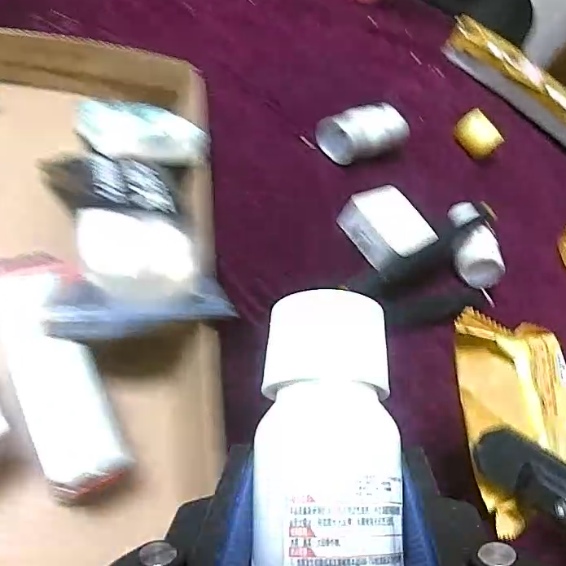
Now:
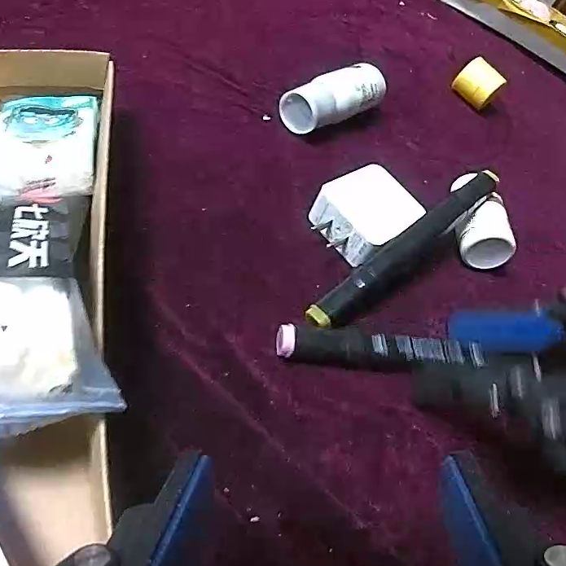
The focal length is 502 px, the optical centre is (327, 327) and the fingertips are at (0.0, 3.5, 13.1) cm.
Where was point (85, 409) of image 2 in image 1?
[202, 319]
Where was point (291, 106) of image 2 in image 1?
[330, 135]
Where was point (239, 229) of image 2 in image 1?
[284, 222]
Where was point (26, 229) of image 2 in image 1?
[146, 184]
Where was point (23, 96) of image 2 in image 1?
[108, 87]
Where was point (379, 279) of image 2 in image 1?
[396, 276]
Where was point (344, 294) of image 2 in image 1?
[368, 282]
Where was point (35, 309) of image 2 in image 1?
[161, 241]
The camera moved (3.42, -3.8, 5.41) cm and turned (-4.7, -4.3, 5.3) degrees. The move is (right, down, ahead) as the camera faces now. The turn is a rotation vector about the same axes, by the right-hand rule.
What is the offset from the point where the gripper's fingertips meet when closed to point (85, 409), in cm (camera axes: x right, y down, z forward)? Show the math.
Same point in image 1: (202, 319)
Lens distortion: too large to triangulate
Depth by eye: about 13.5 cm
Right of the camera: about -7.1 cm
Down from the camera: about 2.4 cm
Offset = (right, down, depth) - fingertips = (-7.1, 2.4, 13.5) - (0.0, 3.5, 13.1) = (-7.1, -1.1, 0.4) cm
Between the fingers? no
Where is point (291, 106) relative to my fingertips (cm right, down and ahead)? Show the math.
Same point in image 1: (330, 135)
Lens distortion: significant, but it mostly cancels in the depth
With the camera's turn undone = (330, 135) rotated by (4.7, 4.3, -5.3) degrees = (348, 85)
Disparity in x = 348 - 291 = 57 px
Pixels from centre = 348 - 327 = 21 px
Depth = (focal length * move right - pixels from centre * move ahead) / disparity = (502 * 3.42 - 21 * 5.41) / 57 = (1716.84 - 113.61) / 57 = 1603.23 / 57 = 28.1 cm
Right of the camera: about -2.1 cm
Down from the camera: about -13.4 cm
Offset = (right, down, depth) - fingertips = (-2.1, -13.4, 28.1) - (0.0, 3.5, 13.1) = (-2.1, -16.9, 15.0) cm
Between the fingers? no
